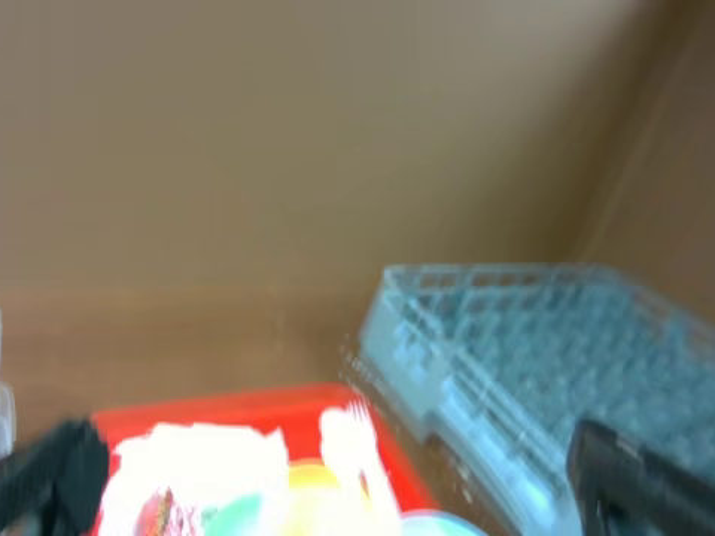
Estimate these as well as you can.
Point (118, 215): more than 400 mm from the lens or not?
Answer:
yes
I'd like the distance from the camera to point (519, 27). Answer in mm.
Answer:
695 mm
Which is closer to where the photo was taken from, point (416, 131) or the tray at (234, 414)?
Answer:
the tray at (234, 414)
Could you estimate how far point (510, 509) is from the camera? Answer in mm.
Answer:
443 mm
